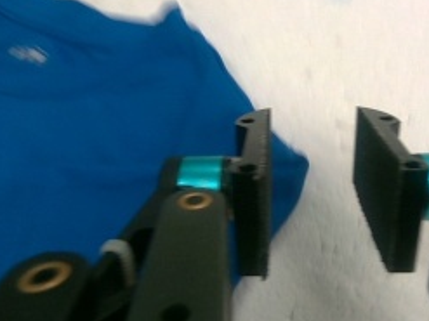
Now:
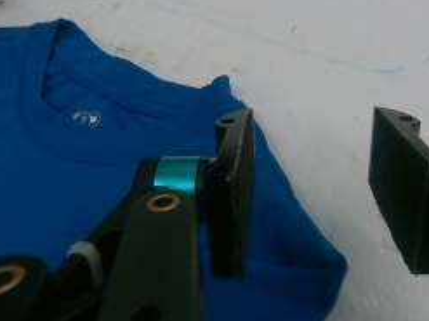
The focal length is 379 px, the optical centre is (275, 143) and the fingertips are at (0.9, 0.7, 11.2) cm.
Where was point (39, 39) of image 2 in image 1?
out of view
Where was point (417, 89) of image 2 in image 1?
[366, 19]
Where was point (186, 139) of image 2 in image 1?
[143, 74]
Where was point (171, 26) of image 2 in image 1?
out of view
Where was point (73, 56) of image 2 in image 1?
out of view
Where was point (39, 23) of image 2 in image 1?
out of view
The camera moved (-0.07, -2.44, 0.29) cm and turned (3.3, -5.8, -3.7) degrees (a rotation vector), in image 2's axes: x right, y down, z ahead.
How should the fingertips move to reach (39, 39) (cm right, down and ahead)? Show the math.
Match in image 1: out of view, so can't triangulate
Depth by eye ≈ 22.3 cm
Right of the camera ≈ -14.1 cm
Down from the camera ≈ -6.2 cm
Offset = (right, down, depth) - fingertips = (-14.1, -6.2, 22.3) - (0.9, 0.7, 11.2) = (-15.0, -6.9, 11.1) cm
Between the fingers? no
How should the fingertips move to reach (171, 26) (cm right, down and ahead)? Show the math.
Match in image 1: out of view, so can't triangulate
Depth by eye ≈ 22.1 cm
Right of the camera = (x - centre x) × depth / focal length = (171 - 275) × 22.1 / 379 = -6.1 cm
Down from the camera = (y - centre y) × depth / focal length = (26 - 143) × 22.1 / 379 = -6.8 cm
Offset = (right, down, depth) - fingertips = (-6.1, -6.8, 22.1) - (0.9, 0.7, 11.2) = (-7.0, -7.5, 10.9) cm
Between the fingers? no
